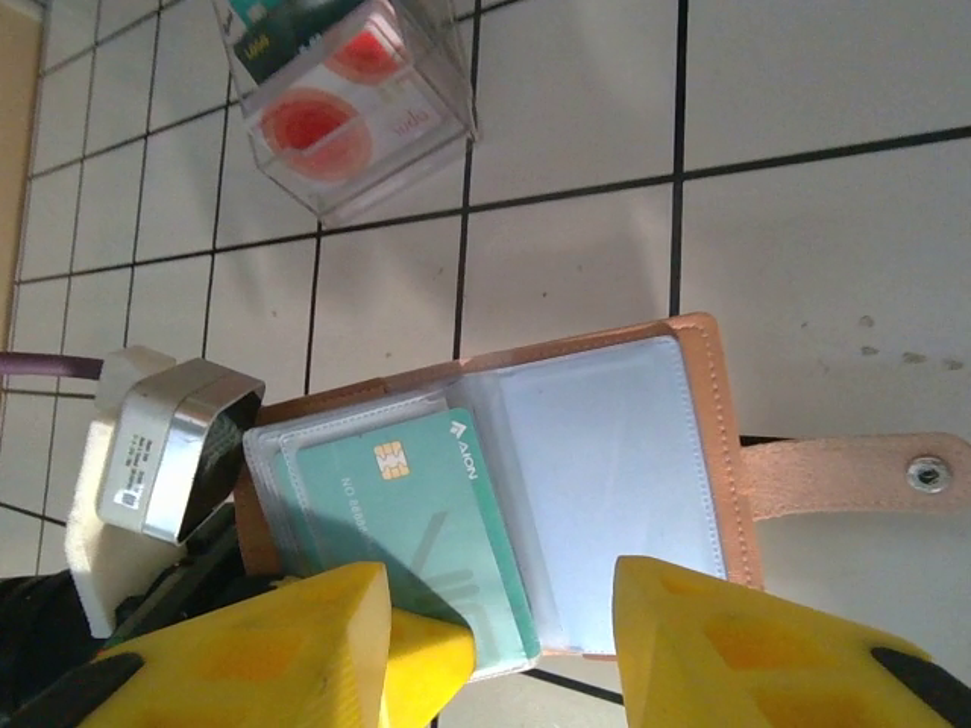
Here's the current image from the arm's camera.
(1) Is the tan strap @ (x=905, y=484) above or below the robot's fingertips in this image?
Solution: above
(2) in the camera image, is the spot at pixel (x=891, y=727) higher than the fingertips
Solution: no
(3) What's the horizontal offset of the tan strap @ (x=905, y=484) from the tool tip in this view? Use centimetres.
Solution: right: 12.6
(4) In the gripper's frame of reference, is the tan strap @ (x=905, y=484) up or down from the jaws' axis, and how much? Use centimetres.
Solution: down: 3.9
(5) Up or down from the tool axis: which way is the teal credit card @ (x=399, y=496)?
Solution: down
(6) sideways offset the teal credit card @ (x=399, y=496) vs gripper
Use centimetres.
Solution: left: 2.8
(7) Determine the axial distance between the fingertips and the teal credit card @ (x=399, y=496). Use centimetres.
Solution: 7.5
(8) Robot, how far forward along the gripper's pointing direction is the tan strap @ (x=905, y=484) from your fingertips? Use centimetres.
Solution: 7.9
